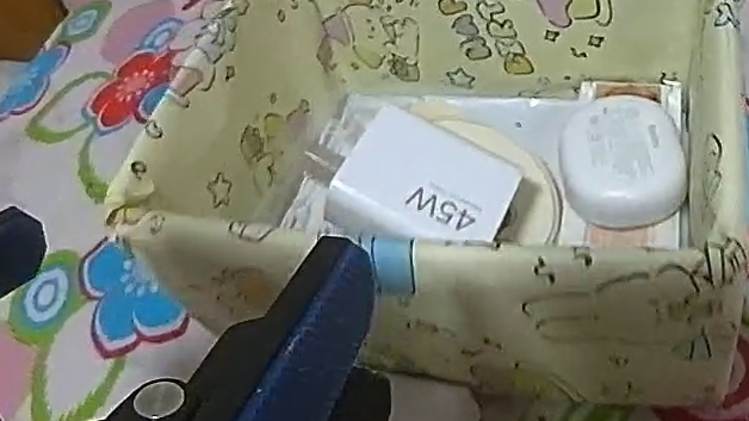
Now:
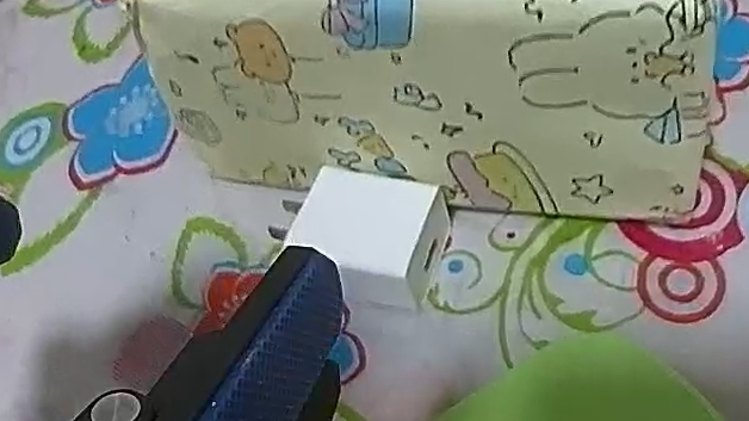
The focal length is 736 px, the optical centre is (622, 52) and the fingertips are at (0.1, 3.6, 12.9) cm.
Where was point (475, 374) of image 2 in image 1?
out of view
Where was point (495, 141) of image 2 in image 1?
[517, 361]
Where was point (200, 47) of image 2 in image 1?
[199, 280]
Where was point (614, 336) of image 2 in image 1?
out of view
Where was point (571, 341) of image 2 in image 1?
out of view
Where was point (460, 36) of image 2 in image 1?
[468, 292]
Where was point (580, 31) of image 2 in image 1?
[596, 290]
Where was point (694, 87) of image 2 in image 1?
[722, 321]
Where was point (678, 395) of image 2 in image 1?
out of view
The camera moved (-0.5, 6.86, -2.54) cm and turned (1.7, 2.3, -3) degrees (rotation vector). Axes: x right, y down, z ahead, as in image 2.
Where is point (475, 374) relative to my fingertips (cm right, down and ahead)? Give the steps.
Match in image 1: out of view, so can't triangulate
Depth by eye ≈ 21.0 cm
Right of the camera ≈ -4.5 cm
Down from the camera ≈ 10.0 cm
From the fingertips = (right, down, depth) − fingertips = (-4.5, 10.0, 21.0) − (0.1, 3.6, 12.9) = (-4.6, 6.4, 8.1) cm
Would closing now pinch that exact spot? no
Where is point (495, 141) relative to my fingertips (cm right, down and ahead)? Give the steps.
Match in image 1: (517, 361)
Lens distortion: too large to triangulate
Depth by eye ≈ 22.6 cm
Right of the camera = (x − centre x) × depth / focal length = (495 − 622) × 22.6 / 736 = -3.9 cm
Down from the camera = (y − centre y) × depth / focal length = (141 − 52) × 22.6 / 736 = 2.7 cm
From the fingertips = (right, down, depth) − fingertips = (-3.9, 2.7, 22.6) − (0.1, 3.6, 12.9) = (-4.0, -0.9, 9.7) cm
Would closing now pinch that exact spot? no
